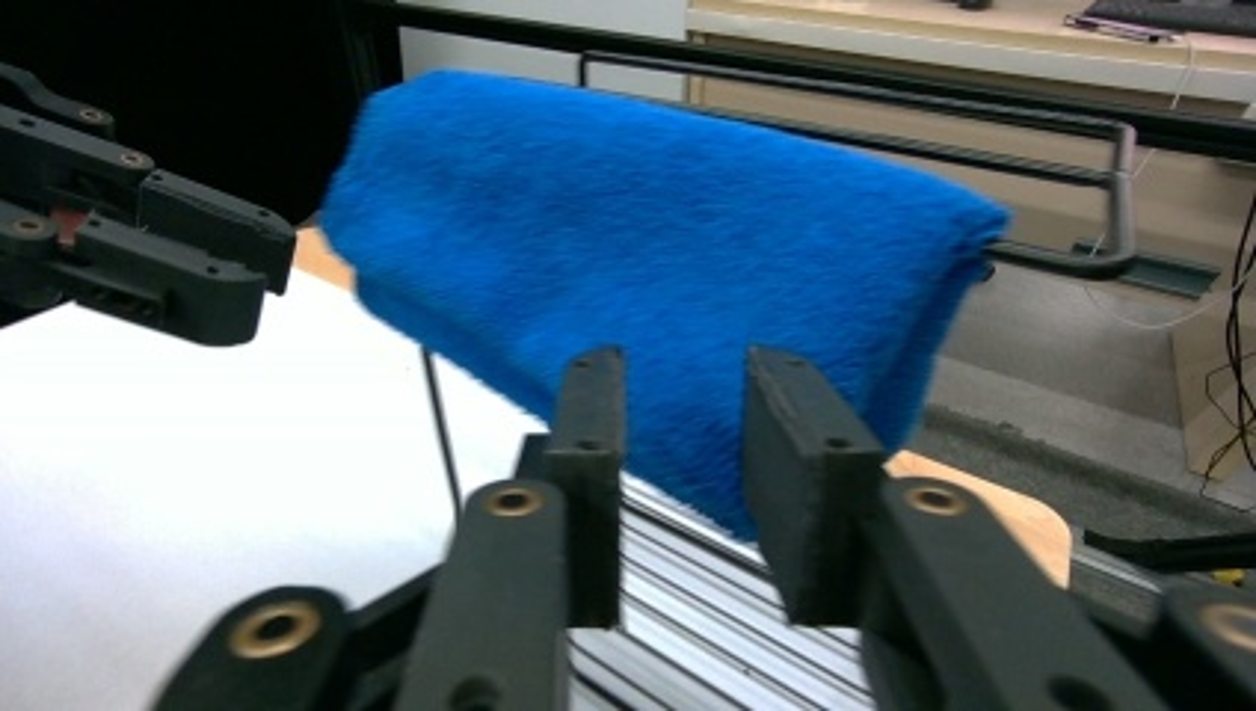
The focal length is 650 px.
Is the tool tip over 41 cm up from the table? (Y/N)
N.
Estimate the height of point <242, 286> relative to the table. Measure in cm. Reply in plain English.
Relative to the table, the height of point <242, 286> is 23.1 cm.
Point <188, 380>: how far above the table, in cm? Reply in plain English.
Point <188, 380> is 0.0 cm above the table.
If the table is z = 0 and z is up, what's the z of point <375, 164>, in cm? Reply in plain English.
Point <375, 164> is 25.6 cm above the table.
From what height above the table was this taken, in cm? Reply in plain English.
The camera is 31.8 cm above the table.
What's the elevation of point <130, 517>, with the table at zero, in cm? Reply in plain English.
Measured up from the table, point <130, 517> is at 0.0 cm.
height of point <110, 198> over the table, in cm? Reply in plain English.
Relative to the table, the height of point <110, 198> is 24.4 cm.
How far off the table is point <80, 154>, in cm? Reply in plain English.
Point <80, 154> is 25.6 cm above the table.
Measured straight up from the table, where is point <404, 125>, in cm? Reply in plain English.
Measured up from the table, point <404, 125> is at 26.6 cm.
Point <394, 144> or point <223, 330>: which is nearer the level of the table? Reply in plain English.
Of point <394, 144> and point <223, 330>, point <223, 330> is lower.
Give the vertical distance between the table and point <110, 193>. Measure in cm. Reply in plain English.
Measured up from the table, point <110, 193> is at 24.6 cm.
